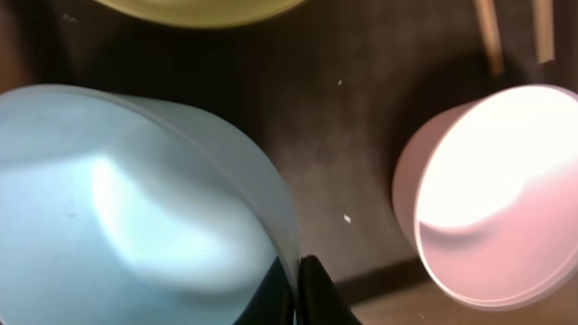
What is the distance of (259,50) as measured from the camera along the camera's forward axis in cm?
16.0

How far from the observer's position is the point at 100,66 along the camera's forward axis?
0.489 ft

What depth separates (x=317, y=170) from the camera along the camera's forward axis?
17.8 cm

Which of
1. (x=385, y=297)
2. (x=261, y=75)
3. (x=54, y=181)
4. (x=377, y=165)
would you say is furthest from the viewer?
(x=385, y=297)

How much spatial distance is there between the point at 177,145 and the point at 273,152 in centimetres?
5.3

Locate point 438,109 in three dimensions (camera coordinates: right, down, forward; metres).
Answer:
(0.092, -0.033, 0.183)

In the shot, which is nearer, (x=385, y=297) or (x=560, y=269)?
(x=560, y=269)

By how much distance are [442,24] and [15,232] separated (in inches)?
8.97

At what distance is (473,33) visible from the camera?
0.582 ft

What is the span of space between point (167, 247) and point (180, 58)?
9.4cm

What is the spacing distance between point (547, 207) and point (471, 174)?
4.5 cm

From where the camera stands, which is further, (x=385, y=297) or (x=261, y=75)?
(x=385, y=297)

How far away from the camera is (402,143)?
18.3 cm

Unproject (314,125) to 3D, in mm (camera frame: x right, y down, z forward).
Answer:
(14, -21, 172)

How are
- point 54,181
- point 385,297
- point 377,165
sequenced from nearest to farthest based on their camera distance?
1. point 54,181
2. point 377,165
3. point 385,297

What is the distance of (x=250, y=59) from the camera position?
0.160 meters

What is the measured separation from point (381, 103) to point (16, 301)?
18.8 centimetres

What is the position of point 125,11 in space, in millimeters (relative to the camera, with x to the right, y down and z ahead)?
(-75, -69, 138)

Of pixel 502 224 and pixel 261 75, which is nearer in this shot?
pixel 261 75

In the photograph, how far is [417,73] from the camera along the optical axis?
176 millimetres

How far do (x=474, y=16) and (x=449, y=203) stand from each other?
0.115 m

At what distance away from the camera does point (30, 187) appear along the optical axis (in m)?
0.116

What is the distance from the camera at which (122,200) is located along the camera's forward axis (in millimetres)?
141
